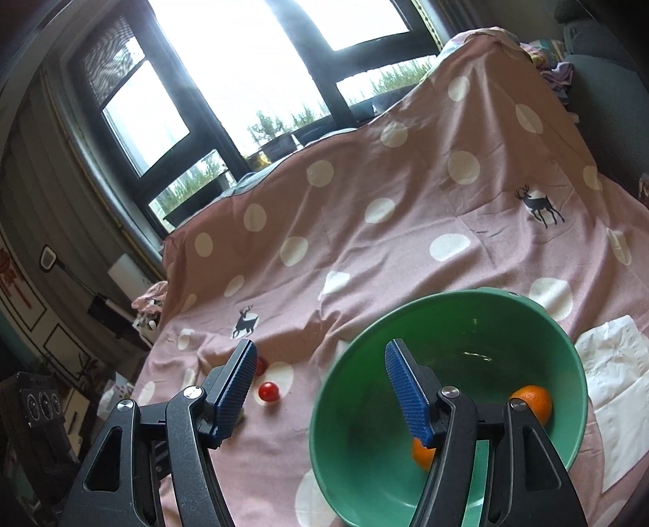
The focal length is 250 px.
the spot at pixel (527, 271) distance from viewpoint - 24 cm
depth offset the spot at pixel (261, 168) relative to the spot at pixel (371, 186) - 73 cm
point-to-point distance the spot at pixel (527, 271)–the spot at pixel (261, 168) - 130 cm
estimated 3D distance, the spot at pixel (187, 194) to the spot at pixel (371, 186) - 119 cm
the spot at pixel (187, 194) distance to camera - 124 cm
